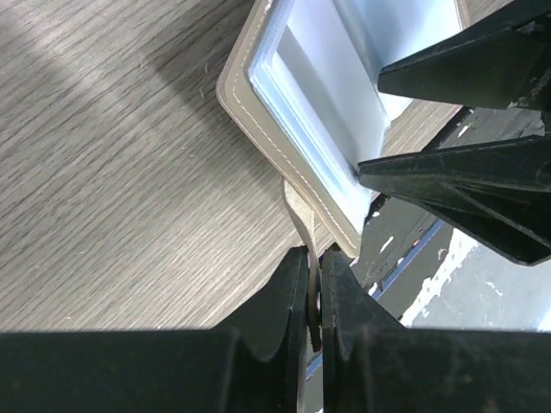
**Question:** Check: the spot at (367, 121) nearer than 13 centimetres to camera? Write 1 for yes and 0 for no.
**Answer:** 0

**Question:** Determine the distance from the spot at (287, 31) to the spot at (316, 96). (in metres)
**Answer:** Just about 0.025 metres.

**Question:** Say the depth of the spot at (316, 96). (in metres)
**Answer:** 0.163 metres.

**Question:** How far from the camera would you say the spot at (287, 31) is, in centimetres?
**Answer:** The depth is 15.1 centimetres.

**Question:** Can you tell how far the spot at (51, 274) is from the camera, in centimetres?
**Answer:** Depth: 16.3 centimetres.

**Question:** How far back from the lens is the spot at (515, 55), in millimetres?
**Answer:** Its depth is about 165 millimetres.

